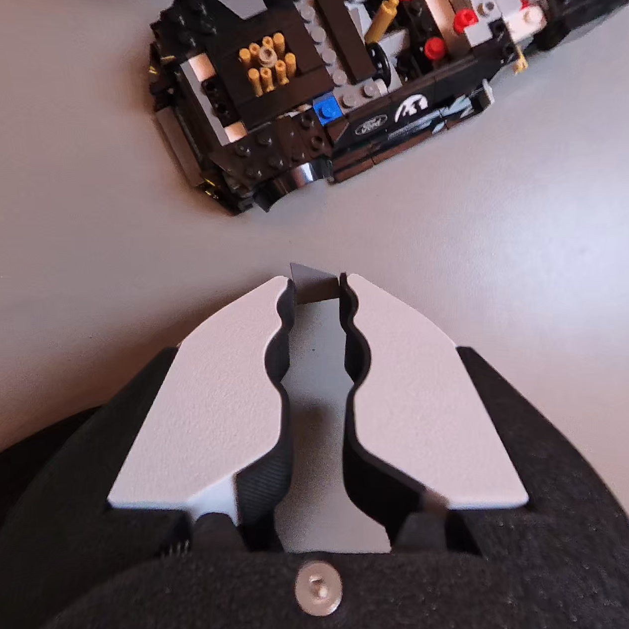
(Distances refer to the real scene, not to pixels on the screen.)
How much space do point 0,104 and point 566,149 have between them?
22.5cm

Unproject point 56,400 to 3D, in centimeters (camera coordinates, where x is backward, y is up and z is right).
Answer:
(-16.0, -3.4, -10.2)

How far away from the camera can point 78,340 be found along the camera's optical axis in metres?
0.160

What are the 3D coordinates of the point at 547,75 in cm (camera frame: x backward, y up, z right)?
(-15.9, 9.6, 9.4)

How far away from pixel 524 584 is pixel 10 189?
0.199 m

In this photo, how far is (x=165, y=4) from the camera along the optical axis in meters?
0.156

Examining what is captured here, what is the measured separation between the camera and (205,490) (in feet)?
0.213

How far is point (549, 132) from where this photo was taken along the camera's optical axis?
0.525ft

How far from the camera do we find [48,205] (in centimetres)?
15.8

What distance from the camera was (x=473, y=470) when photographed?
6.8 centimetres

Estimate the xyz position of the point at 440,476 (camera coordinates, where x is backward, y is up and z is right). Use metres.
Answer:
(-0.067, -0.027, 0.021)

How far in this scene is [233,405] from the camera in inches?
3.14

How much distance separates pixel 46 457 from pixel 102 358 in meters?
0.038

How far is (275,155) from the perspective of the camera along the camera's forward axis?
13.1 cm

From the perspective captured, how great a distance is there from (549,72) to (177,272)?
0.170 meters

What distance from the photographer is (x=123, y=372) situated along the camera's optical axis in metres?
0.161

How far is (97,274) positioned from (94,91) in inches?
2.82
